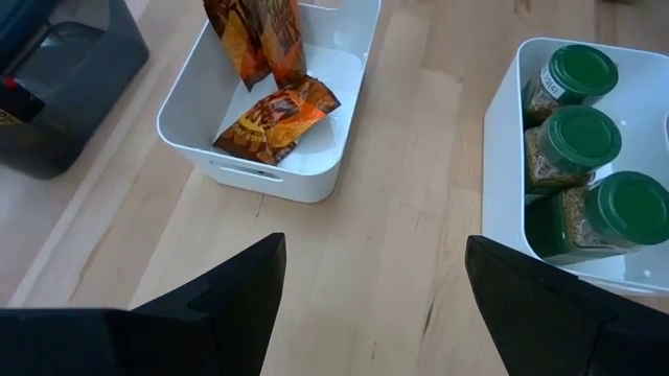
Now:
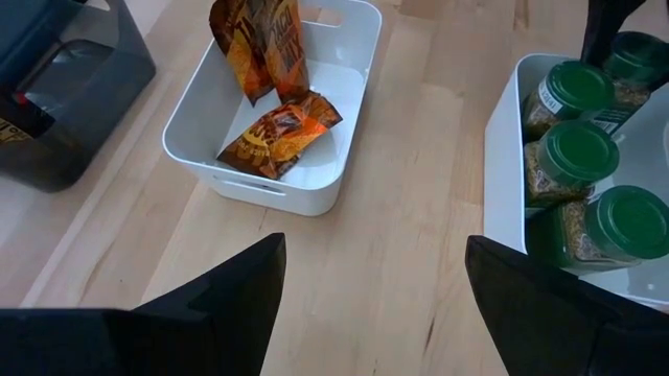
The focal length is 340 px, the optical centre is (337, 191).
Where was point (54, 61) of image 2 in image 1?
[43, 44]
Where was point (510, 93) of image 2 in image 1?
[511, 78]
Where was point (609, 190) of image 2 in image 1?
[610, 176]
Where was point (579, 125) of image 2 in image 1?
[582, 110]
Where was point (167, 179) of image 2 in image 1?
[162, 165]
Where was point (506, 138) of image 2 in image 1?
[506, 124]
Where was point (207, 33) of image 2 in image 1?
[201, 15]
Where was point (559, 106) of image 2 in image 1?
[562, 90]
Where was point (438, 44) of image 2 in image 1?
[438, 28]
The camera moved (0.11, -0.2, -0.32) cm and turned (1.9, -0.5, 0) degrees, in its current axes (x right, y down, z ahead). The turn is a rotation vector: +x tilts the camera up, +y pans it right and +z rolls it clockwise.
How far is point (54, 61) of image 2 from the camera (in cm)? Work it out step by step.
Same point in image 1: (43, 44)
Lens distortion: small
With the camera's turn undone = (43, 44) rotated by (-1.9, 0.5, 0) degrees = (52, 58)
Disparity in y = 58 - 61 = -3 px, too small to triangulate
Depth by eye ~ 38.1 cm
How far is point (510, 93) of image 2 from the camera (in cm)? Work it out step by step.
Same point in image 1: (511, 78)
Lens distortion: small
With the camera's turn undone = (511, 78) rotated by (-1.9, 0.5, 0) degrees = (513, 90)
Disparity in x = 513 - 510 = 3 px, too small to triangulate
Depth by eye ~ 28.5 cm
